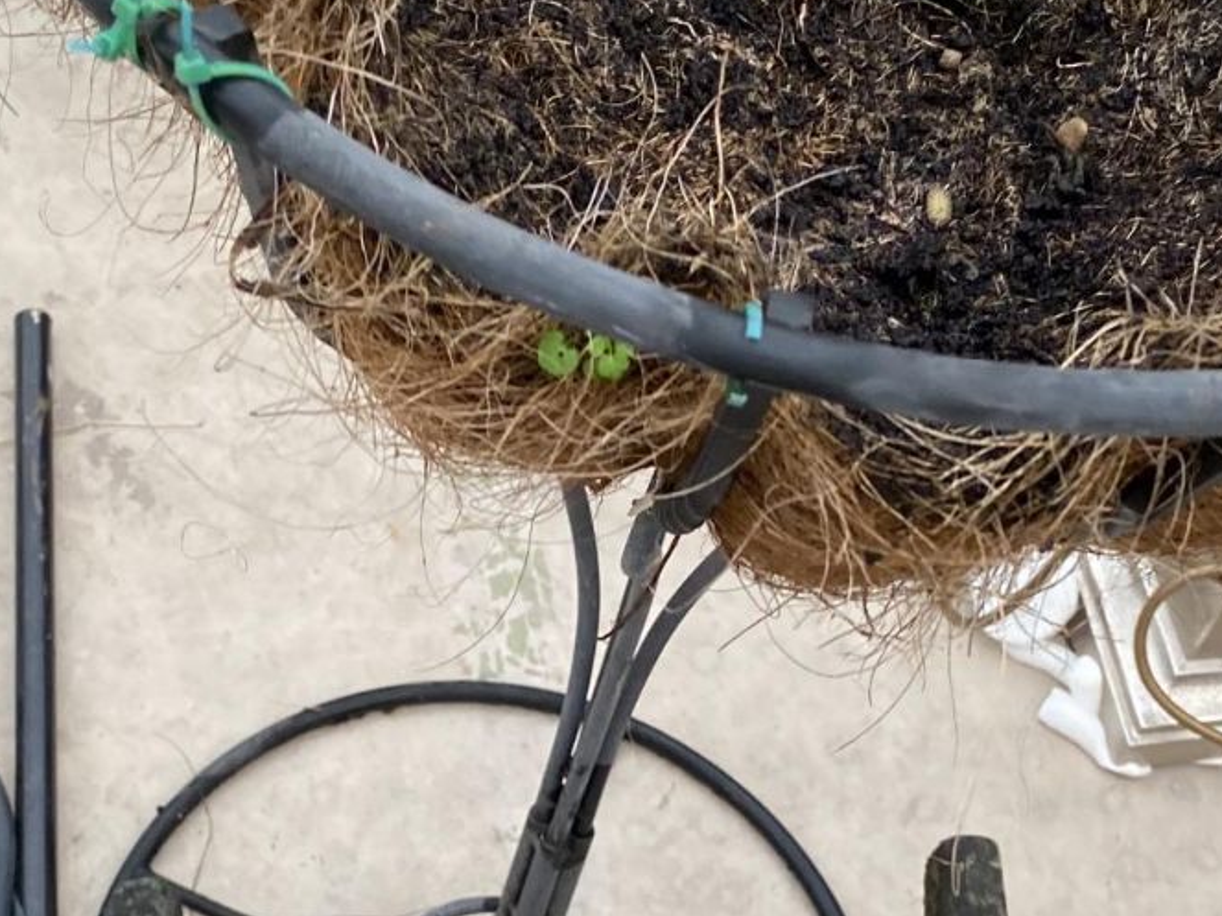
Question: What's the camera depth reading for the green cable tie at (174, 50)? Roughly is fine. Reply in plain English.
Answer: The camera is 32 inches from the green cable tie at (174, 50).

